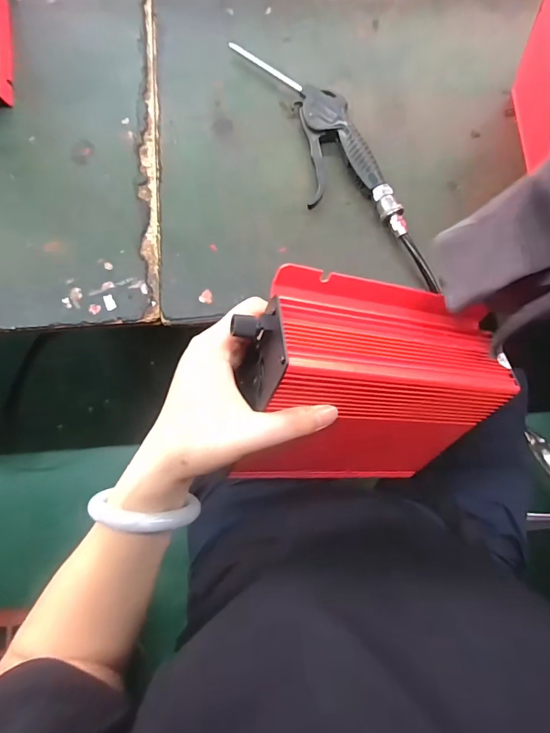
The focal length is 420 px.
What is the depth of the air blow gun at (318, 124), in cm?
44.8
